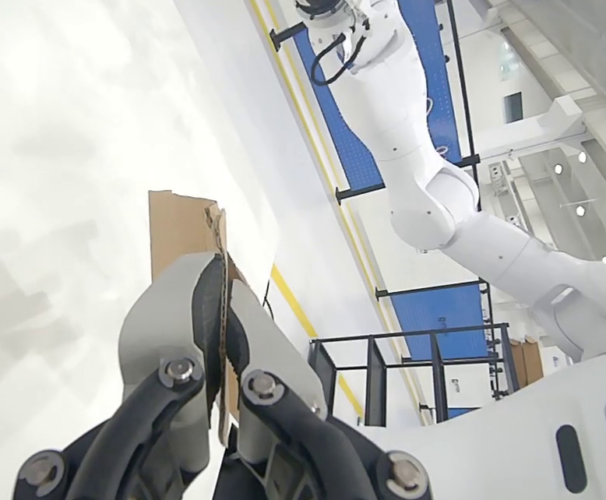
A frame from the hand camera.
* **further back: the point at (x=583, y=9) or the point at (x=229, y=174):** The point at (x=583, y=9).
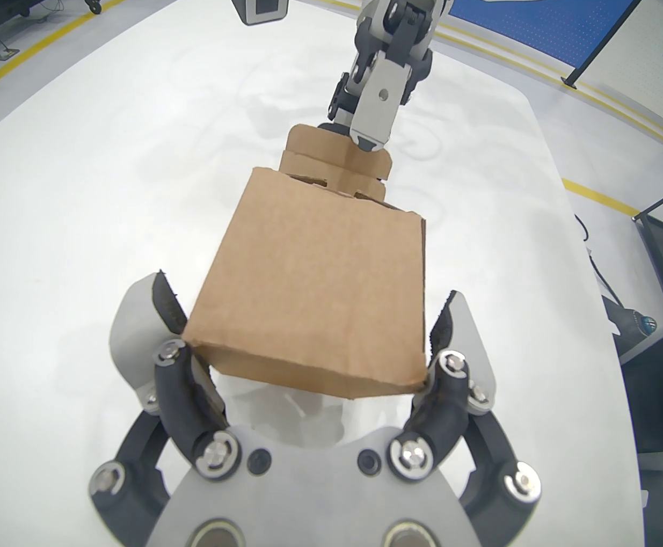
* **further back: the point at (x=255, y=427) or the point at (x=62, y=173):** The point at (x=62, y=173).
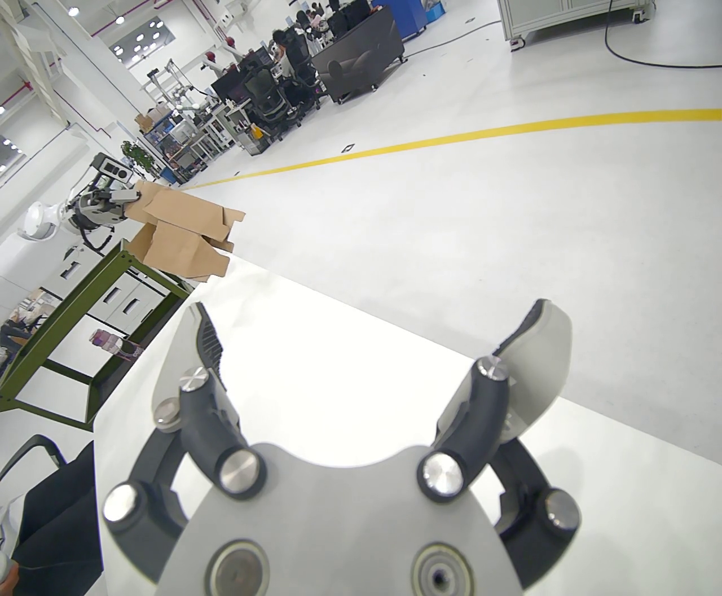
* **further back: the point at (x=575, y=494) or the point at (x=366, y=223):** The point at (x=366, y=223).
